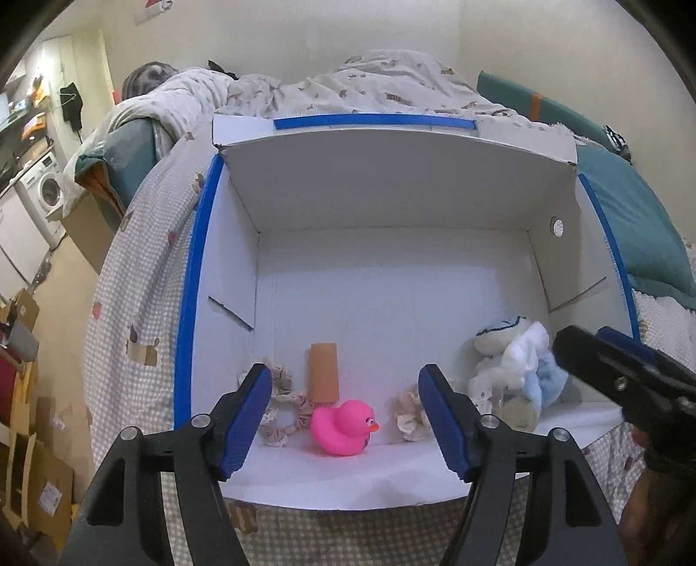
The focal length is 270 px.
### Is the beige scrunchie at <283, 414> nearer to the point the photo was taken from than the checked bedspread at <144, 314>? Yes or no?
yes

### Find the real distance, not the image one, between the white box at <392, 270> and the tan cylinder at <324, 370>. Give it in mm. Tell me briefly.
They're about 116 mm apart.

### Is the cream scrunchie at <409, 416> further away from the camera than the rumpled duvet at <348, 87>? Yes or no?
no

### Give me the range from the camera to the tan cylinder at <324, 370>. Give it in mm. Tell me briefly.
Approximately 220 mm.

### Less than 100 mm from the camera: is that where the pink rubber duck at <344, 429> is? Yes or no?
no

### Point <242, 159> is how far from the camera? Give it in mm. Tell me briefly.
Depth: 178 mm.

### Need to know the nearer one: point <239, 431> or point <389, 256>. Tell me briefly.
I'd say point <239, 431>.

